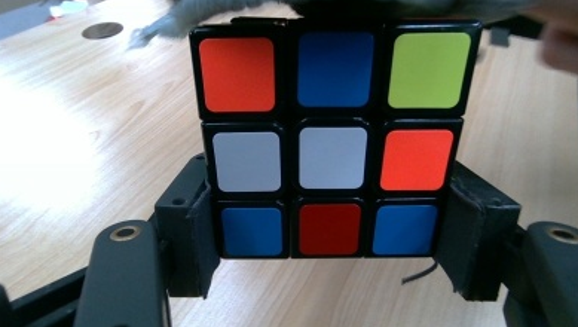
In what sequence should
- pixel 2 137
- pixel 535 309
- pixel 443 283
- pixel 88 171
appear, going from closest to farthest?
1. pixel 535 309
2. pixel 443 283
3. pixel 88 171
4. pixel 2 137

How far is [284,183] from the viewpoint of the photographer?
83 millimetres

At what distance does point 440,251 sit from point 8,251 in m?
0.239

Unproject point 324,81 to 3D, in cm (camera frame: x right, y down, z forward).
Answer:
(0.8, -1.9, 7.3)

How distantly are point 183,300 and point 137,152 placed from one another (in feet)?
0.428

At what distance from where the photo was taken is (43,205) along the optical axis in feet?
0.708

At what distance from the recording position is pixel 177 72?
0.336 m

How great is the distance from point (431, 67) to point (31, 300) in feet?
0.310

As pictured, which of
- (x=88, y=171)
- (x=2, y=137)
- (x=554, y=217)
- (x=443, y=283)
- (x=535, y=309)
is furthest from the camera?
(x=2, y=137)

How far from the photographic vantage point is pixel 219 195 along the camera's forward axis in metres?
0.084

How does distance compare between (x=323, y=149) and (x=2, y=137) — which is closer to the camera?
(x=323, y=149)

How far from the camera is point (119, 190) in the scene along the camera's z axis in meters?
0.225

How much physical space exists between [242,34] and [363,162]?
0.134 feet

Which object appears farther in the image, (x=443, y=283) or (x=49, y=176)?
(x=49, y=176)

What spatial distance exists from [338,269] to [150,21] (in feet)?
1.319

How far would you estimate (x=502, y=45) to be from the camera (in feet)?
1.253

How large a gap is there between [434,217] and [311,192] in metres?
0.034

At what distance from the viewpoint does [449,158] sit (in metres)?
0.080

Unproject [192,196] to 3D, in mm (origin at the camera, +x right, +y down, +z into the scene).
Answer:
(-23, 8, 77)

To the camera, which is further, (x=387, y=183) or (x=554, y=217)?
(x=554, y=217)

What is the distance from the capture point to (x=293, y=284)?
7.15 inches

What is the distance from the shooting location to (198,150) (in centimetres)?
25.5

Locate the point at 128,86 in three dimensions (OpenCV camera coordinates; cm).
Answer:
(-15.9, -7.6, 31.5)
